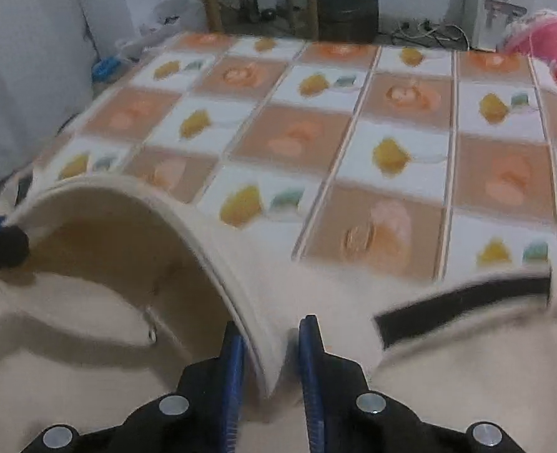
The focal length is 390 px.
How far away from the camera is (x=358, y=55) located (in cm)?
44.9

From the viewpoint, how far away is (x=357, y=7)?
133.2cm

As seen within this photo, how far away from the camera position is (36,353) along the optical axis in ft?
0.69

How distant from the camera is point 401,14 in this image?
63.11 inches

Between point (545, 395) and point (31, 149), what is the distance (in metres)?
1.57

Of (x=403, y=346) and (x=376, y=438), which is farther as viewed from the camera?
(x=403, y=346)

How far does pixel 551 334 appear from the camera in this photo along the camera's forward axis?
18.0cm

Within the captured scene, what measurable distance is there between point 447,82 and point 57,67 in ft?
4.70

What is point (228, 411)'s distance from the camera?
8.0 centimetres

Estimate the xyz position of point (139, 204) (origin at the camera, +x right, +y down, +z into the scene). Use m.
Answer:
(-0.049, -0.008, 0.131)

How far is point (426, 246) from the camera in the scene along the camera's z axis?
263mm

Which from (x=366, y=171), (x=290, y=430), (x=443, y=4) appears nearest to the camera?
(x=290, y=430)

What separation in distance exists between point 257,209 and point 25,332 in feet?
0.65

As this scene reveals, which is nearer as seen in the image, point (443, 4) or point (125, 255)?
point (125, 255)

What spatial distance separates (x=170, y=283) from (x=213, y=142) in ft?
0.72

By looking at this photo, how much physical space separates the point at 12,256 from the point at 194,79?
0.37m

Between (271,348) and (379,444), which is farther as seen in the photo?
(271,348)

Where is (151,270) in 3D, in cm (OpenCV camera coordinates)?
(-5.9, 2.0, 17.1)

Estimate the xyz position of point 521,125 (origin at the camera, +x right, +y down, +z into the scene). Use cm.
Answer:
(24.0, -10.1, 31.8)

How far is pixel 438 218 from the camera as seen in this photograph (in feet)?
0.91

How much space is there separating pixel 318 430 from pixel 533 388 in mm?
168

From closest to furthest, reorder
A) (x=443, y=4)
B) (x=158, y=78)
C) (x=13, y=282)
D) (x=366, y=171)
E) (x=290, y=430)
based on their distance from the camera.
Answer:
(x=13, y=282) → (x=290, y=430) → (x=366, y=171) → (x=158, y=78) → (x=443, y=4)

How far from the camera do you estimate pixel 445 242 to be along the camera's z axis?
263 mm
